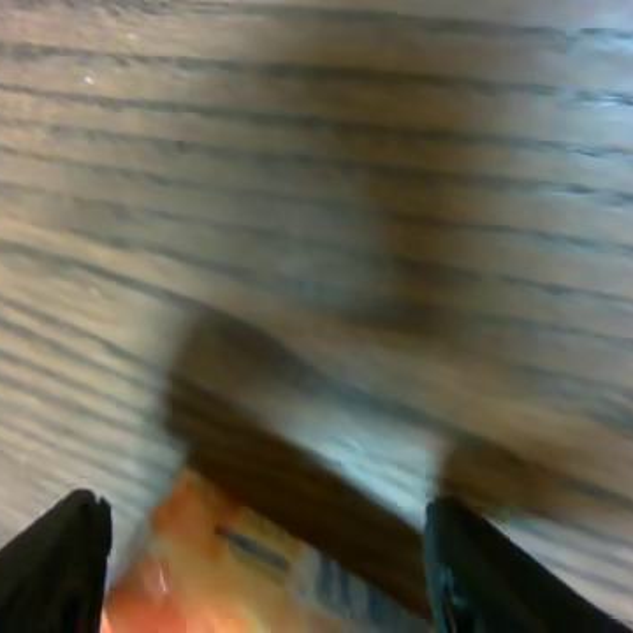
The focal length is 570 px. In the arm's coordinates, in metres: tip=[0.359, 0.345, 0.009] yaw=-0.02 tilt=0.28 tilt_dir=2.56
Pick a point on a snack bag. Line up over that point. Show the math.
Snack bag: at (224, 577)
Spot straight below the gripper: (296, 479)
Gap right in the image ≈ -0.008 m
Gap up in the image ≈ -0.007 m
Image right, in the arm's axes = (cos(yaw), sin(yaw)) = (cos(-0.02), sin(-0.02)) = (1.000, -0.020)
Image up, in the arm's axes = (-sin(yaw), cos(yaw)) = (0.020, 1.000)
Move = gap right × image right + gap up × image up = -0.008 × (1.000, -0.020) + (-0.007) × (0.020, 1.000) = (-0.008, -0.007) m
Target = tip + move = (0.359, 0.345) + (-0.008, -0.007) = (0.351, 0.338) m
Distance to move = √((-0.008)² + (-0.007)²) = 0.011 m
Already lined up (within 0.02 m)? 0.011 < 0.02, so yes
